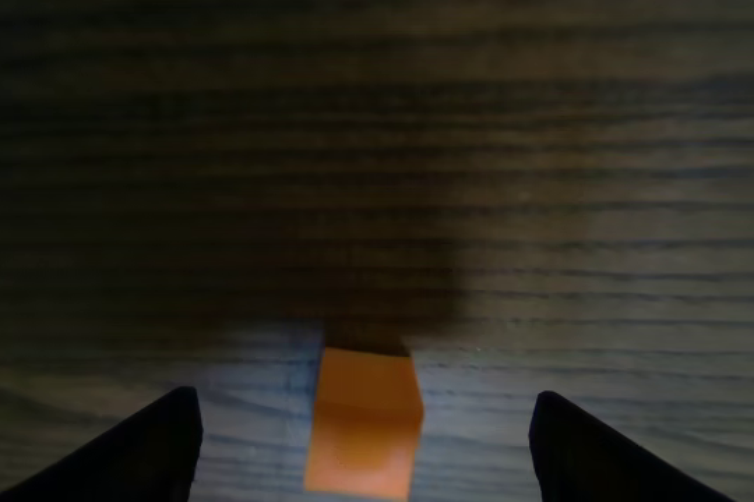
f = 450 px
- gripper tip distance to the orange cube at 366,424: 0.009 m
